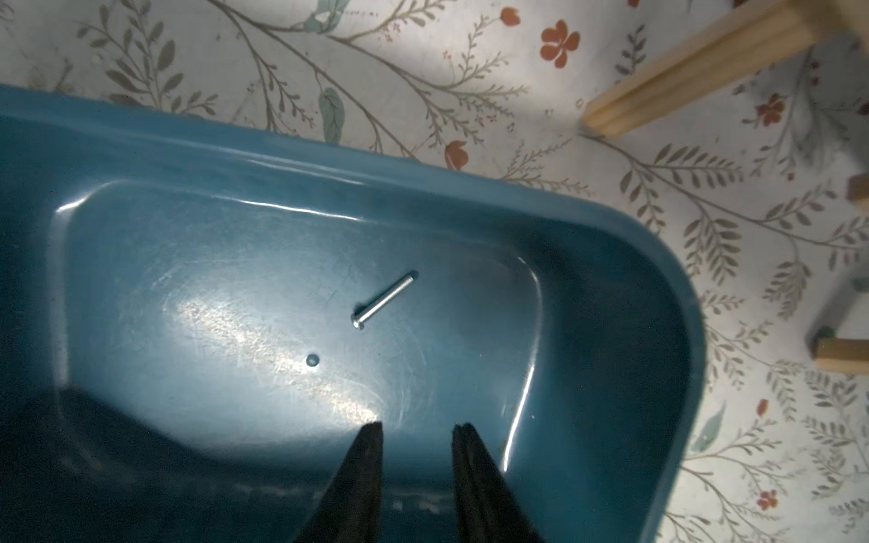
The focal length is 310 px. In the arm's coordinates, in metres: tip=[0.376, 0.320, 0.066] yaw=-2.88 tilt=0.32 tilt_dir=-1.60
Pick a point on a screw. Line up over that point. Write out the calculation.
Screw: at (366, 311)
Going straight down, the gripper lands at: (415, 357)
Offset right in the image ≈ -0.023 m
Offset up in the image ≈ 0.023 m
Image right, in the arm's axes = (cos(yaw), sin(yaw)) = (cos(-2.88), sin(-2.88)) = (-0.966, -0.259)
Image up, in the arm's axes = (-sin(yaw), cos(yaw)) = (0.259, -0.966)
Move = offset right * image right + offset up * image up = -0.023 * (-0.966, -0.259) + 0.023 * (0.259, -0.966) = (0.028, -0.016) m
New position = tip + move = (0.376, 0.320) + (0.028, -0.016) = (0.404, 0.304) m
Length of the move = sqrt(0.028^2 + (-0.016)^2) = 0.032 m
Lined up before moving (within 0.02 m)? 0.032 >= 0.02, so no
